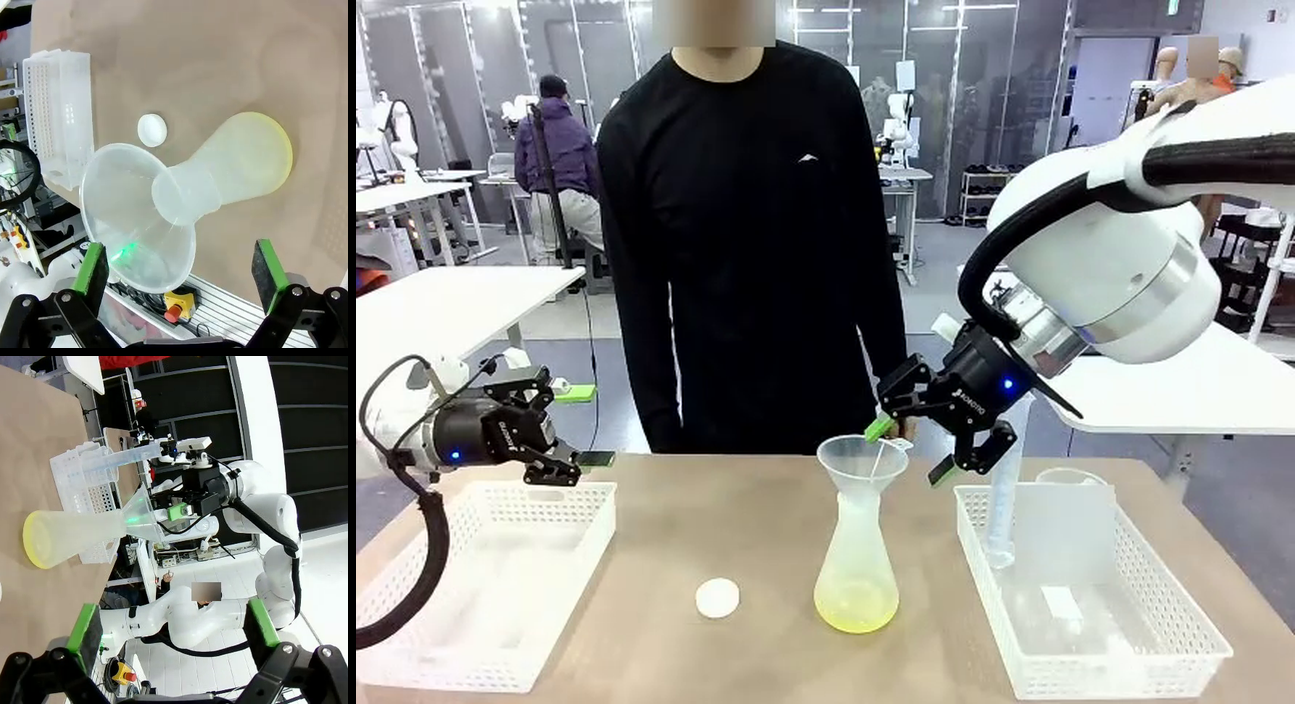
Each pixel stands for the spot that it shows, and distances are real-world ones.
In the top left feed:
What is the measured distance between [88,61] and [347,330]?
0.55m

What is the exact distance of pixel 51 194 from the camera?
1.80 metres

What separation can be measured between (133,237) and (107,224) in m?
0.02

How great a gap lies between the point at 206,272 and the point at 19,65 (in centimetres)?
346.0

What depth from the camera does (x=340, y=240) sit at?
0.914 feet

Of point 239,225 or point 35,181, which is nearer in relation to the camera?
point 239,225

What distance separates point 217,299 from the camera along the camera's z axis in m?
0.65

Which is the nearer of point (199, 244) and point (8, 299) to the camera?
point (199, 244)

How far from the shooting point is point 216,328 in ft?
2.22

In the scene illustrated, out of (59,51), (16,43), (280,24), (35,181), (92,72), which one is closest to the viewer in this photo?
(280,24)

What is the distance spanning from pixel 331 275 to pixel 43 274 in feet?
6.05

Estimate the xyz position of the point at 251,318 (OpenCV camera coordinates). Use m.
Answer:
(0.200, 0.370, 0.587)

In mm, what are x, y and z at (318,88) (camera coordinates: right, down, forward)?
(162, -97, 253)

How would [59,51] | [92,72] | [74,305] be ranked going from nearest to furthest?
[74,305]
[59,51]
[92,72]

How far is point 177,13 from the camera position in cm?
33.2

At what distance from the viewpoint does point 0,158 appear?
5.385 ft

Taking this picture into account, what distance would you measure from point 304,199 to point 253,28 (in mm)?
220

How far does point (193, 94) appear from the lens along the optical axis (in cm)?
35.9

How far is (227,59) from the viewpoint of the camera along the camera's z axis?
311 mm

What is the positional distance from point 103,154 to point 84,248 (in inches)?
26.32

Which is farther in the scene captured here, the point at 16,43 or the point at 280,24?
the point at 16,43

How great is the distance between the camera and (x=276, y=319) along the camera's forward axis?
0.246 feet

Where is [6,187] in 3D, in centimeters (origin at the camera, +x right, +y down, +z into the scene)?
(-112.0, 9.1, 150.4)
